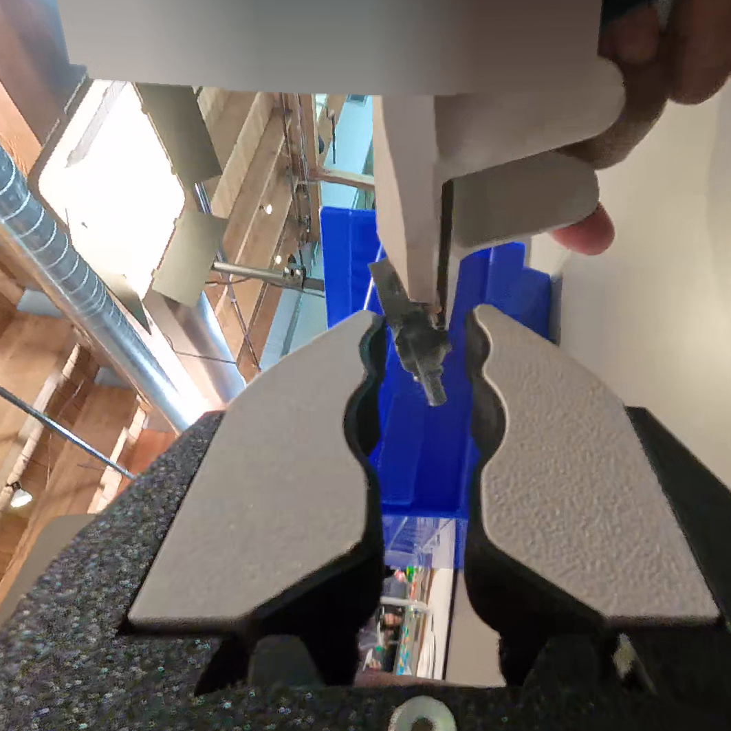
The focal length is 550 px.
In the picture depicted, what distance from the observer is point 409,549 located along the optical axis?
0.458 meters

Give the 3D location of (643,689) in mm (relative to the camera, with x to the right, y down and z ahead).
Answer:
(30, 34, 55)

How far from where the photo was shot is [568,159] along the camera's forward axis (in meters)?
0.165

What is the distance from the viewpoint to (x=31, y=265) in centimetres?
283.6

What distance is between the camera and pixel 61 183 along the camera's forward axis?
68.4 centimetres

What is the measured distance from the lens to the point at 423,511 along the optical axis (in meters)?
0.309

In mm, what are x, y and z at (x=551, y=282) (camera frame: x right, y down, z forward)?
(142, -62, 393)

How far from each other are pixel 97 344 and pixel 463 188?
3.792 m

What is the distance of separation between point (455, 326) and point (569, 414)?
0.883 ft

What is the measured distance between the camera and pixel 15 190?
2.464m

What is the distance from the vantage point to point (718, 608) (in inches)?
2.35

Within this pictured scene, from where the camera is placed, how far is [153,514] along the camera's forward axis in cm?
8.0

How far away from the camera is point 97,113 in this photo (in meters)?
0.696

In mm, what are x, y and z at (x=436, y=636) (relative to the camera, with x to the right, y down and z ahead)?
(81, 278, 570)
